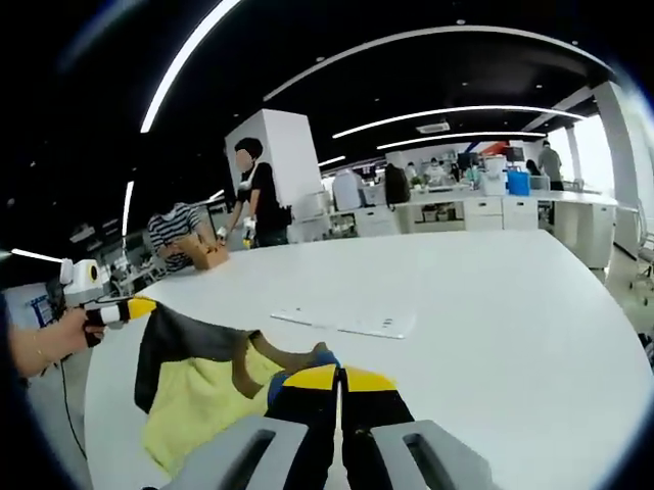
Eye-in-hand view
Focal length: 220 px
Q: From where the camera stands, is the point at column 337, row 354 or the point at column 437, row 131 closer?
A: the point at column 337, row 354
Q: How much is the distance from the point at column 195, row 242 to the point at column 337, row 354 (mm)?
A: 1183mm
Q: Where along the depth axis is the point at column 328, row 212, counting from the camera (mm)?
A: 2652mm
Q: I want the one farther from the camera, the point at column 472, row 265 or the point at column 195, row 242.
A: the point at column 195, row 242
